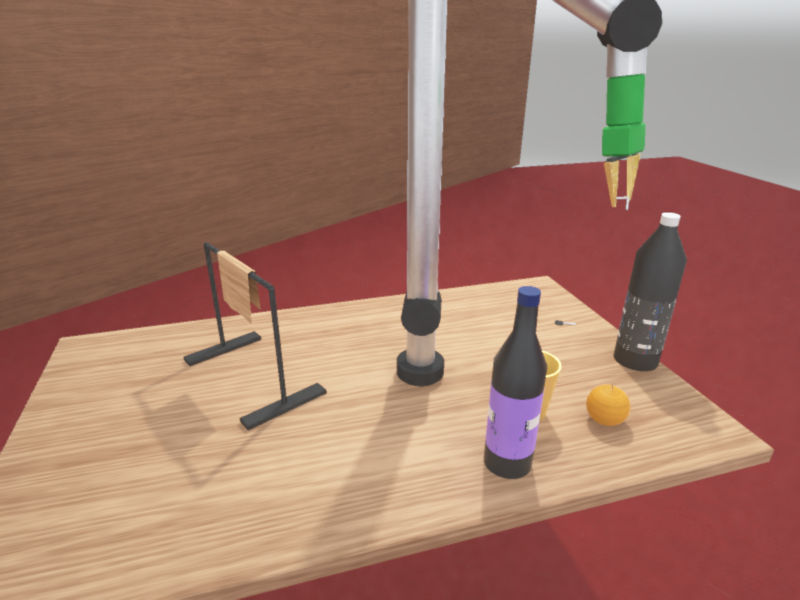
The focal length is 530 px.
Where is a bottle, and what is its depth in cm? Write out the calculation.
Location: (516, 393)
Opposite edges: (491, 379), (544, 385)
Size in the image = √((544 − 491)² + (385 − 379)²) = 53 px
Physical size ≈ 7.3 cm
Depth = focal length × physical size / size in the image = 530 × 7.3 / 53 = 73.0 cm
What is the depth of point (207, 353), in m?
1.096
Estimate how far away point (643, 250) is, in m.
0.993
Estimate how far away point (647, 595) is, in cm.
141.5
